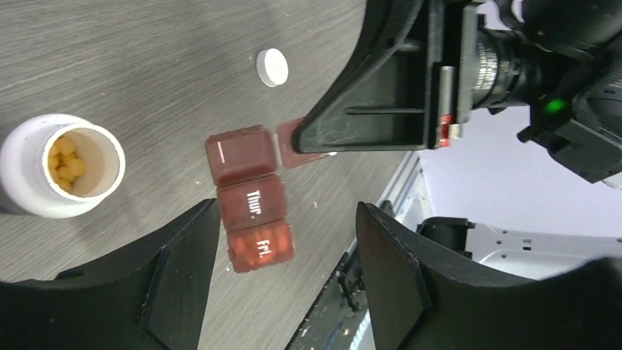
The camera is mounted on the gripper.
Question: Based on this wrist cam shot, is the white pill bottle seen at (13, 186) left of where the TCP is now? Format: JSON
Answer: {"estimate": true}

